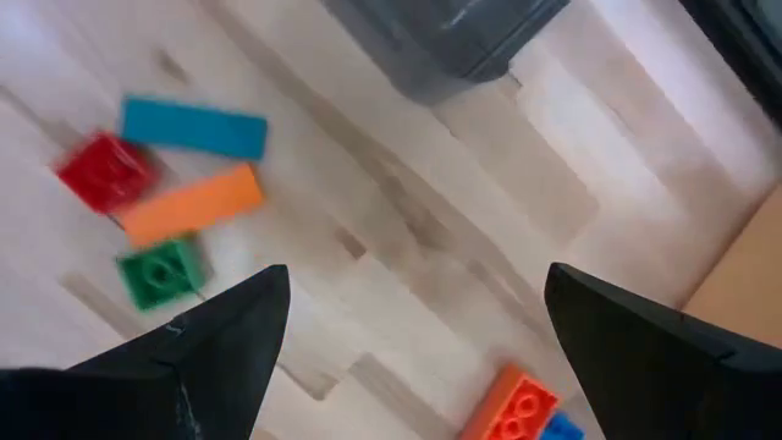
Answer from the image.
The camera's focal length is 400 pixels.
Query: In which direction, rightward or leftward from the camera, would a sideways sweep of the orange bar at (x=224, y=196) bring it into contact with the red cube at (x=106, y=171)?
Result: Leftward.
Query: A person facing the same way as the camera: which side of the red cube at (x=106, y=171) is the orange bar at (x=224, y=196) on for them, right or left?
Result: Right.
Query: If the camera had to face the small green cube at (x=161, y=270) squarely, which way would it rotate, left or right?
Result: Left.
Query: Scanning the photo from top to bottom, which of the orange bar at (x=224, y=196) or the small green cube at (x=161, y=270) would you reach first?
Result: The orange bar.
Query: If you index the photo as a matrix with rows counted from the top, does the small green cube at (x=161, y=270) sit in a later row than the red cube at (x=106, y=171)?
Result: Yes.
